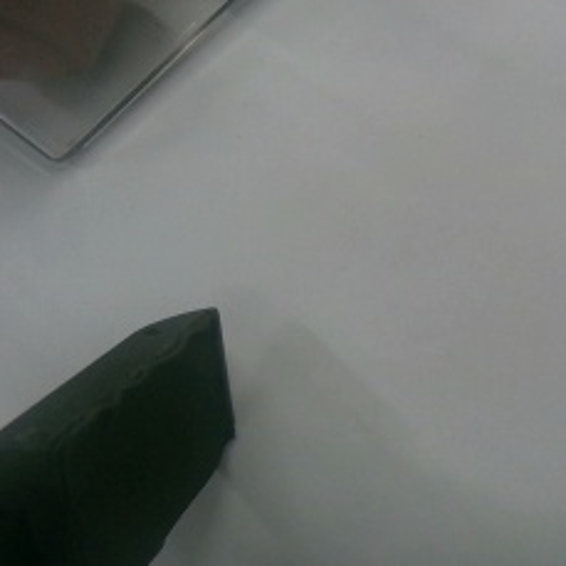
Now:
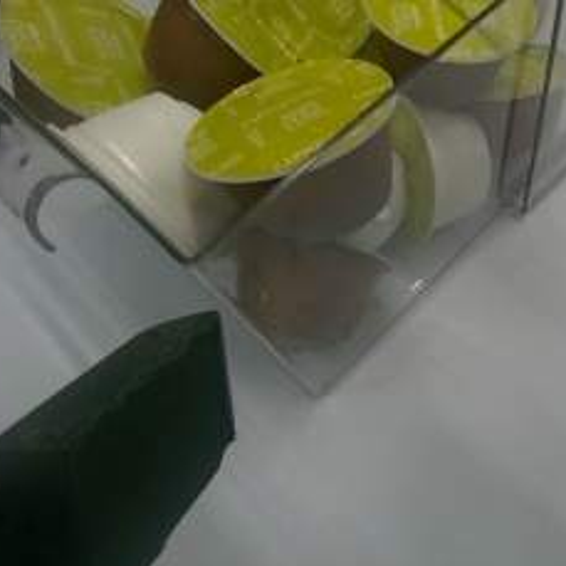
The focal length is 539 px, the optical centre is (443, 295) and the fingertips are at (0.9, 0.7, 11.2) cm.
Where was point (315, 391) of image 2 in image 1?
[51, 155]
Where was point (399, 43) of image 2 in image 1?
out of view
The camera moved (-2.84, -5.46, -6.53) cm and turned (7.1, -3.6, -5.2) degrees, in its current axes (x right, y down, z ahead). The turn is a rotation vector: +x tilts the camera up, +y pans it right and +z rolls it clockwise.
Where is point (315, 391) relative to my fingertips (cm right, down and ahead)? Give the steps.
Same point in image 1: (51, 155)
Lens distortion: small
With the camera's turn undone = (51, 155) rotated by (-7.1, 3.6, 5.2) degrees = (120, 198)
Parallax in x = 120 − 315 = -195 px
Pixels from centre = 120 − 443 = -323 px
Depth = (focal length × move right − pixels from centre × move ahead) / parallax = (539 × (-2.84) − (-323) × (-6.53)) / (-195) = (-1530.76 − 2109.19) / (-195) = -3639.95 / (-195) = 18.7 cm
Right of the camera = (x − centre x) × depth / focal length = (315 − 443) × 18.7 / 539 = -4.4 cm
Down from the camera = (y − centre y) × depth / focal length = (391 − 295) × 18.7 / 539 = 3.3 cm
Offset = (right, down, depth) − fingertips = (-4.4, 3.3, 18.7) − (0.9, 0.7, 11.2) = (-5.3, 2.6, 7.5) cm
Between the fingers? no
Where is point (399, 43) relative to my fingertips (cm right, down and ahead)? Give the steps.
Same point in image 1: out of view, so can't triangulate
Estimated depth ≈ 15.1 cm
Right of the camera = (x − centre x) × depth / focal length = (399 − 443) × 15.1 / 539 = -1.2 cm
Down from the camera = (y − centre y) × depth / focal length = (43 − 295) × 15.1 / 539 = -7.1 cm
Offset = (right, down, depth) − fingertips = (-1.2, -7.1, 15.1) − (0.9, 0.7, 11.2) = (-2.1, -7.8, 3.9) cm
Between the fingers? no
